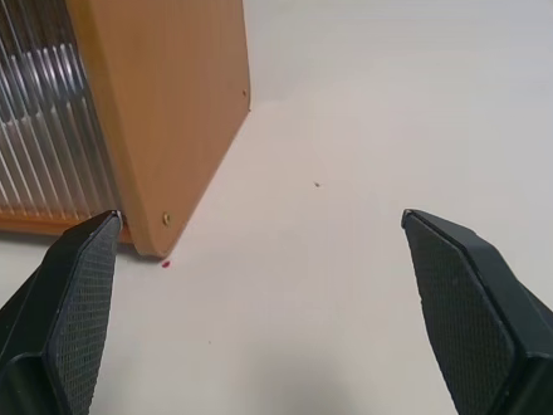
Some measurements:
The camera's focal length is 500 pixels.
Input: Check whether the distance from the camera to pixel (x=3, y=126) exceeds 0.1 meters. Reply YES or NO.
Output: YES
